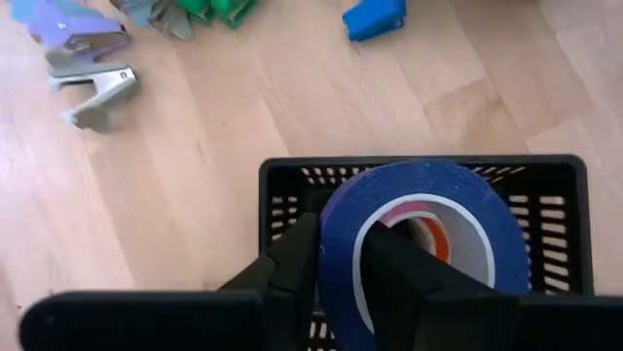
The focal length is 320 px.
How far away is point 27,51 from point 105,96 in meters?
0.097

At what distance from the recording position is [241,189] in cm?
21.8

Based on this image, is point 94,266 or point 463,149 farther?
point 94,266

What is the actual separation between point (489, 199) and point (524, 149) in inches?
5.48

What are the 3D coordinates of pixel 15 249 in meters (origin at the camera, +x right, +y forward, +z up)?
(-0.222, 0.235, -0.055)

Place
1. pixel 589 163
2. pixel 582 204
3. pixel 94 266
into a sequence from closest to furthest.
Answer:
1. pixel 582 204
2. pixel 589 163
3. pixel 94 266

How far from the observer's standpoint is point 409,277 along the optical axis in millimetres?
65

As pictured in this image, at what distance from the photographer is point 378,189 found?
88 millimetres

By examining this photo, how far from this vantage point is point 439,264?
70mm

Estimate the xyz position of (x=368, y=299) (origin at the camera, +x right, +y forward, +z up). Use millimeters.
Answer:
(17, 90, -35)

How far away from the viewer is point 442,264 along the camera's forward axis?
70 mm

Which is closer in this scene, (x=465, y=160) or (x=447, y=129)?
(x=465, y=160)

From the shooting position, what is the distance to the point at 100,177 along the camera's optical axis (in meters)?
0.231

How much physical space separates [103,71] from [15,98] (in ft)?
0.291

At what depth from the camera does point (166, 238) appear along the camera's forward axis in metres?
0.222

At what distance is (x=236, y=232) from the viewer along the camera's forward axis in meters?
0.216

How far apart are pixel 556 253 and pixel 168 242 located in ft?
0.771

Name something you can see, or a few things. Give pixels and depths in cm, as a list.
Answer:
- grey staple remover [97, 97]: 21.4 cm
- pink roll [399, 216]: 9.4 cm
- blue stapler [375, 19]: 19.6 cm
